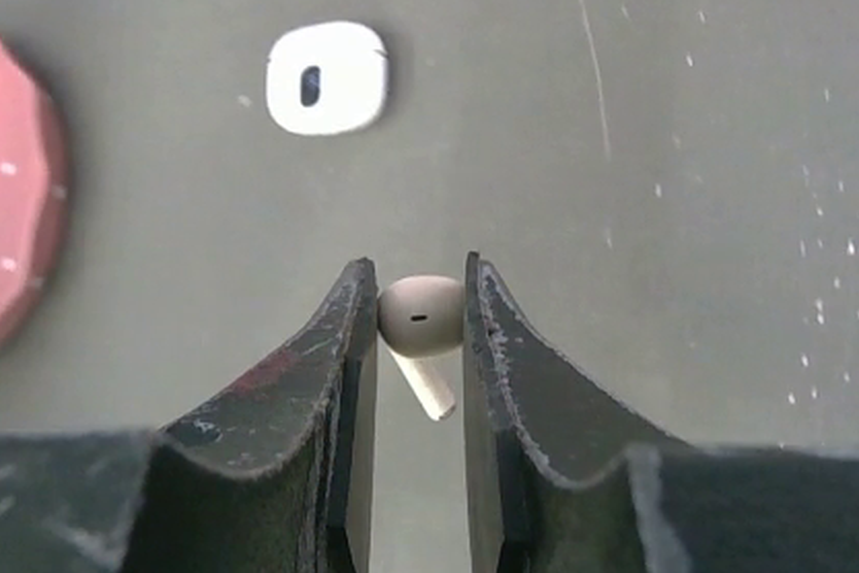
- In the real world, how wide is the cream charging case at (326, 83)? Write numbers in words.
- five centimetres
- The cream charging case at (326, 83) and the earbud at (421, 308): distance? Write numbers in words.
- nineteen centimetres
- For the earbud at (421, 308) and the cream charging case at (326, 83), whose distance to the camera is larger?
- the cream charging case
